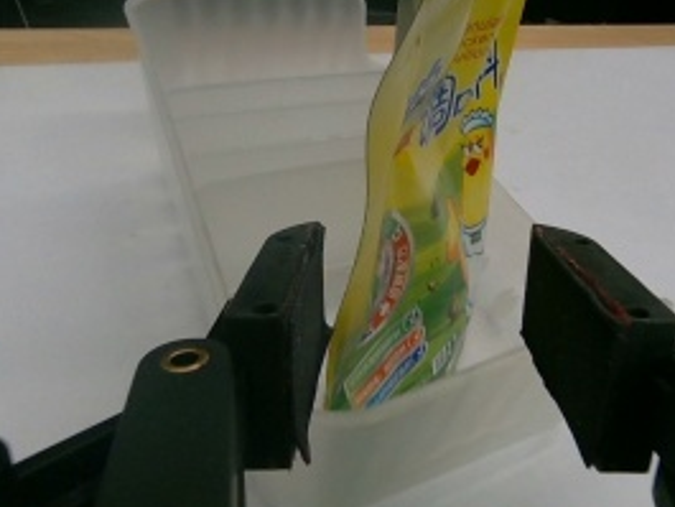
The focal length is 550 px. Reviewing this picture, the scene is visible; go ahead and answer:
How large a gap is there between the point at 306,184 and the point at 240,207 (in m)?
0.031

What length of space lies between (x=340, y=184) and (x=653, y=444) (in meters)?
0.194

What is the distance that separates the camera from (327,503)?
0.182m

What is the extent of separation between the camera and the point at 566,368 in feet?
0.278

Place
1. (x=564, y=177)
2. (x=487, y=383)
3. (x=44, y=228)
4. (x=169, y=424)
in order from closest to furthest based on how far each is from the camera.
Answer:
(x=169, y=424), (x=487, y=383), (x=44, y=228), (x=564, y=177)

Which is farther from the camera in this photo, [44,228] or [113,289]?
[44,228]

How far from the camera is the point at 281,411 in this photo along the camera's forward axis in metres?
0.079

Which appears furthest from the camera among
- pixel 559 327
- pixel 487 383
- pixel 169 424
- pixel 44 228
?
pixel 44 228

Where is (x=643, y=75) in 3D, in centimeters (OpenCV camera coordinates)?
(28.0, -16.3, 48.2)

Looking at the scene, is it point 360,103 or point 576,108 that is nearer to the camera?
point 360,103

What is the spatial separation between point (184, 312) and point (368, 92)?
13.9cm

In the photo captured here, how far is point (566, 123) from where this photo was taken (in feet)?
1.313

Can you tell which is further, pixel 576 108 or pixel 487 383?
pixel 576 108

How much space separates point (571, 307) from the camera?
0.272ft

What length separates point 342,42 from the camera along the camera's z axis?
11.99 inches

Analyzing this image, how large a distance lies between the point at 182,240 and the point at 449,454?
0.532ft

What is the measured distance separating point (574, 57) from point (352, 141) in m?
0.338

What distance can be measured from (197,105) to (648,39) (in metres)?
0.551

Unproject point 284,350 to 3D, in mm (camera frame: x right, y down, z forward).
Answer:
(-7, 13, 76)

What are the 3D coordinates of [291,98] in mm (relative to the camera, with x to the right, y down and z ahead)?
(-22, -76, 269)

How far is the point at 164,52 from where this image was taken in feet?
0.897

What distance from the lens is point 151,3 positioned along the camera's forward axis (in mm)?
258

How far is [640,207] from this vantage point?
33.8 centimetres
